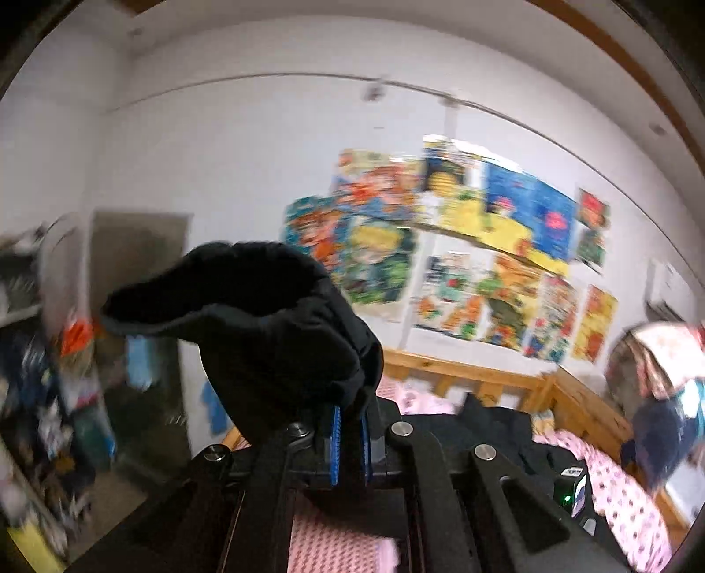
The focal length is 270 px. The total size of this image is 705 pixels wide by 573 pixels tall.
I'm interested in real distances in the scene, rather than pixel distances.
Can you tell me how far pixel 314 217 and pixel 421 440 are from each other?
992mm

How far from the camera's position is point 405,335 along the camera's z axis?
1.030 meters

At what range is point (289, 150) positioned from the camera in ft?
3.066

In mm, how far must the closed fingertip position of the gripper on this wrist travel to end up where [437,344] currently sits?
969

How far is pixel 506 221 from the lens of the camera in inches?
35.61

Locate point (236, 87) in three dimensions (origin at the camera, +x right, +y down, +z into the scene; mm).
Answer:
(-527, -1036, 891)

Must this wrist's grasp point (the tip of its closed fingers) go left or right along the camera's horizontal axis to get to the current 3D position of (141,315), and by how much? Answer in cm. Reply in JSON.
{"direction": "left", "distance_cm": 10.8}

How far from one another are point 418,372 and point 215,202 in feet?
3.594

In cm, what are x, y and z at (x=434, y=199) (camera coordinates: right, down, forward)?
(32.0, -39.6, 91.7)

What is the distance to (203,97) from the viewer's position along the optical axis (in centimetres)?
90.8

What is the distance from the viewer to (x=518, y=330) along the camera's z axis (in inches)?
38.70

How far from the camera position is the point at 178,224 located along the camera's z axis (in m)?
1.038

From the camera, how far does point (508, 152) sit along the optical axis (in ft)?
2.784

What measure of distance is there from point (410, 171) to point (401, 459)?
102.7 cm

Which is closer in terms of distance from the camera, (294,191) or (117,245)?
(294,191)

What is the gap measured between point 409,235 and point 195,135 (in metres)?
1.097

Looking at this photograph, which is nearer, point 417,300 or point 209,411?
point 417,300

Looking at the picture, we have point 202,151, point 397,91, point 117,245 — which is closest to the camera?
point 397,91

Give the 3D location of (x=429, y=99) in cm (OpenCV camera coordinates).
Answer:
(33.7, -85.1, 83.9)

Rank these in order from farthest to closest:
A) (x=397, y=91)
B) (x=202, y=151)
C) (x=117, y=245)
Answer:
1. (x=117, y=245)
2. (x=202, y=151)
3. (x=397, y=91)

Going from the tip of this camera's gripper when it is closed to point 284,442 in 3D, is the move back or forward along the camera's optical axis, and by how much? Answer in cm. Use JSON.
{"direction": "back", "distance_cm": 5.9}

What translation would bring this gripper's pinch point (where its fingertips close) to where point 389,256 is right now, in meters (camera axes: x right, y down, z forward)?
(0.154, -0.218, 0.849)

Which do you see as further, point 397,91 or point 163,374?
point 163,374

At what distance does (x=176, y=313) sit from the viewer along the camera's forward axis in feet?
0.388

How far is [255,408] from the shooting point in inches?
4.44

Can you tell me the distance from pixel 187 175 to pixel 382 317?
3.561 feet

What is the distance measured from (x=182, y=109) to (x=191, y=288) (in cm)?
150.8
